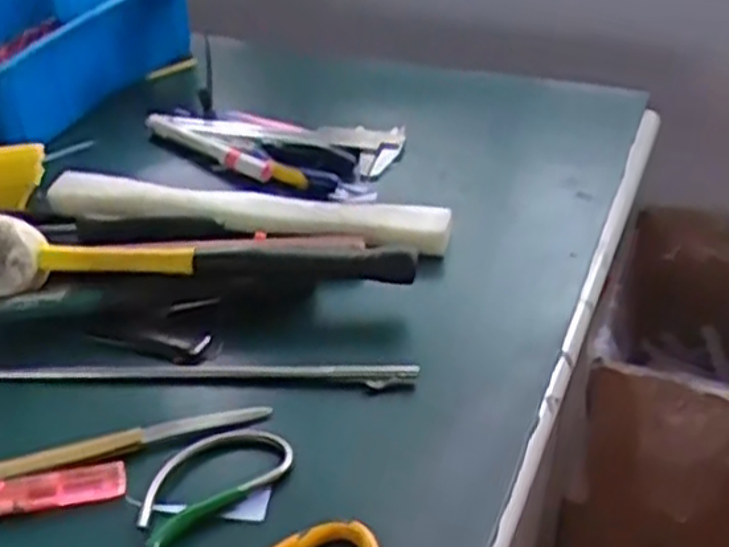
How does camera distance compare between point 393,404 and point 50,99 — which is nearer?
point 393,404

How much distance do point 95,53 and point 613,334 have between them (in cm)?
65.5

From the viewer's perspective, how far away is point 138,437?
0.48m

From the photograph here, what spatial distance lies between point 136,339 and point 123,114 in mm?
329

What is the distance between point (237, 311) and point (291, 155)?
21.5 cm

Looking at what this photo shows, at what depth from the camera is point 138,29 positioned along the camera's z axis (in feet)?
2.80

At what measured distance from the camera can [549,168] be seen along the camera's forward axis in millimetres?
750

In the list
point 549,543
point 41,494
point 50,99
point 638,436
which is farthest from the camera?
point 549,543

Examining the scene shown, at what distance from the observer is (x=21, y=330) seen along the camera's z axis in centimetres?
55.4

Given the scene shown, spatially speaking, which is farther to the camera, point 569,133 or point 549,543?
point 549,543

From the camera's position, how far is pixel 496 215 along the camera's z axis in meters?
0.72

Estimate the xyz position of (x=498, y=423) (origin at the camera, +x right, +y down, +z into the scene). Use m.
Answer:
(0.075, 0.084, 0.509)

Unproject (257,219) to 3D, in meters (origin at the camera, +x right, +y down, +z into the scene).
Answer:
(-0.078, -0.039, 0.653)

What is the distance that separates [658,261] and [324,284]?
0.80 metres

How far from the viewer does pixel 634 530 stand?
3.636 feet

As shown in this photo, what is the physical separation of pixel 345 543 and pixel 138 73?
583mm

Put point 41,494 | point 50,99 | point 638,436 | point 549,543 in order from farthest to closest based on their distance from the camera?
point 549,543, point 638,436, point 50,99, point 41,494

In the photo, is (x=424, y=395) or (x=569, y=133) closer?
(x=424, y=395)

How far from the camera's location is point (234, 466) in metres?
0.47

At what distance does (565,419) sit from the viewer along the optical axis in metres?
1.05

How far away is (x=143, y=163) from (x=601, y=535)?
0.73 meters

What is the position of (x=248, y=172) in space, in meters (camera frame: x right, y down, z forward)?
(-0.095, -0.081, 0.728)

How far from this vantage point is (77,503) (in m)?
0.45
